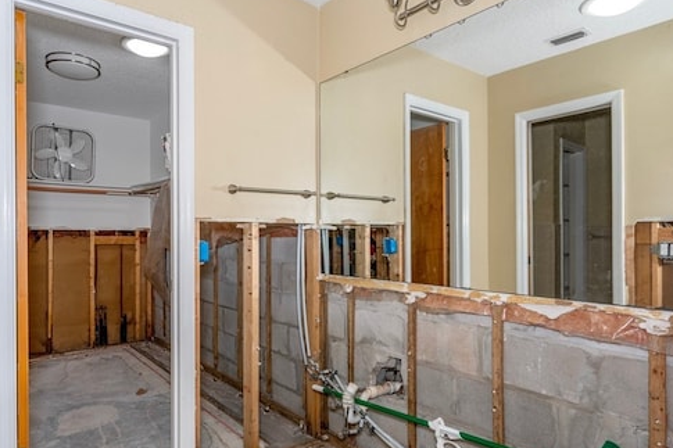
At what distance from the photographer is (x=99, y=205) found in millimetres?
4537

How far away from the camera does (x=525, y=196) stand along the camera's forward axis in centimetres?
171

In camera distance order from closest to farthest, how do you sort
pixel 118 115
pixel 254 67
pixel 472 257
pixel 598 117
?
pixel 598 117 < pixel 472 257 < pixel 254 67 < pixel 118 115

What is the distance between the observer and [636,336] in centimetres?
132

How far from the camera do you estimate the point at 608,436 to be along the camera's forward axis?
1375mm

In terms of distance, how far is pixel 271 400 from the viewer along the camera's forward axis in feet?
9.14

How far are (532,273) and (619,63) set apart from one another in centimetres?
75

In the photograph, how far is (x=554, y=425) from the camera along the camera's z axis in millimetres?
1503

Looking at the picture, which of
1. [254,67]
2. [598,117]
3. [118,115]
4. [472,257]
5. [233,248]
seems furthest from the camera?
[118,115]

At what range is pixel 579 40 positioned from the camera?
5.09 feet

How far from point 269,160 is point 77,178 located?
301 centimetres

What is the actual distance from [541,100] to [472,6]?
19.1 inches

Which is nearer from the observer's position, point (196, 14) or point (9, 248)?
point (9, 248)

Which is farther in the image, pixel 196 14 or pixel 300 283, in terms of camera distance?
pixel 300 283

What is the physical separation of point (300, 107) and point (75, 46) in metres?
1.71

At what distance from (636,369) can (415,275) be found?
3.03 feet

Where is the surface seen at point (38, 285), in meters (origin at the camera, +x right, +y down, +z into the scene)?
(-2.95, 0.61, 4.01)

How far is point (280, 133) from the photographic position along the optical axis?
2330 mm

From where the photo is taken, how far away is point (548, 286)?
1.55m

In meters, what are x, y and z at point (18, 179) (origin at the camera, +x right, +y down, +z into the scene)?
(-1.25, -0.17, 1.61)

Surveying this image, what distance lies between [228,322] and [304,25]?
84.2 inches

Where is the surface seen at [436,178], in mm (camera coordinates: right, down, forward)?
(475, -216, 2066)
